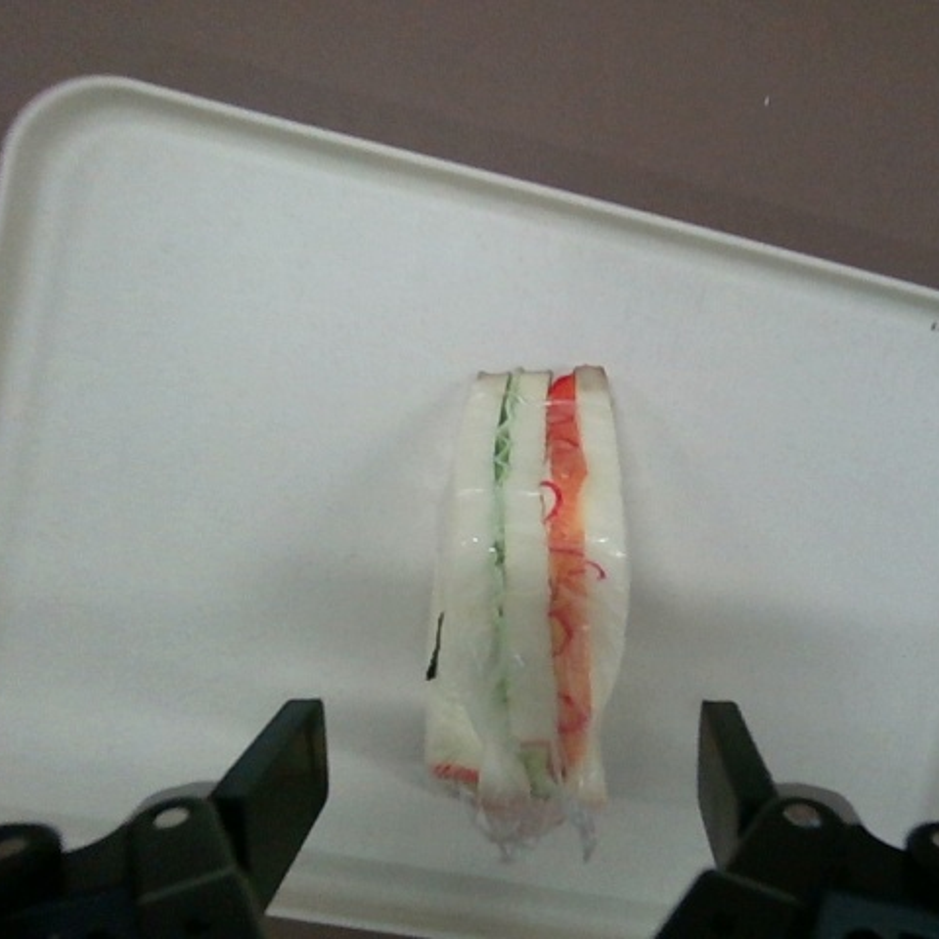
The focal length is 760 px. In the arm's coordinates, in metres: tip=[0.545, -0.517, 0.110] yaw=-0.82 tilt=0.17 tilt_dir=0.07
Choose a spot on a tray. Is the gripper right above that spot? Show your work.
Tray: at (177, 390)
Where the gripper would land: (514, 680)
Error right in the picture ~ -0.110 m
Error up in the picture ~ 0.081 m
Picture right, in the arm's axes = (cos(yaw), sin(yaw)) = (cos(-0.82), sin(-0.82)) = (0.682, -0.731)
Picture up, in the arm's axes = (-sin(yaw), cos(yaw)) = (0.731, 0.682)
Move = error right * picture right + error up * picture up = -0.110 * (0.682, -0.731) + 0.081 * (0.731, 0.682) = (-0.016, 0.136) m
New position = tip + move = (0.545, -0.517) + (-0.016, 0.136) = (0.529, -0.381) m
Distance to move = sqrt((-0.016)**2 + 0.136**2) = 0.137 m
Lined up (within 0.02 m)? 0.137 >= 0.02, so no
